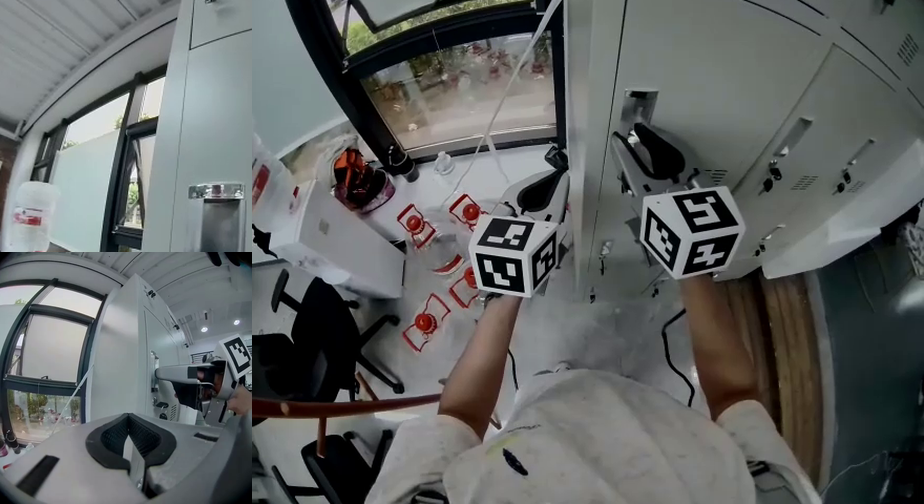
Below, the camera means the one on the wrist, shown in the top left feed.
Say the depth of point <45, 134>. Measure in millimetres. I'd say 3611 millimetres.
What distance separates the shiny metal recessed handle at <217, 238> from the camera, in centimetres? That's 8.9 centimetres.
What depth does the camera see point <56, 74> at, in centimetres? 252.0 centimetres, roughly.
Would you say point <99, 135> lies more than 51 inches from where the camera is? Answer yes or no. yes
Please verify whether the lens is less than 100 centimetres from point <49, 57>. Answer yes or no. no
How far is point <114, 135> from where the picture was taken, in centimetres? I'd say 169.2 centimetres.
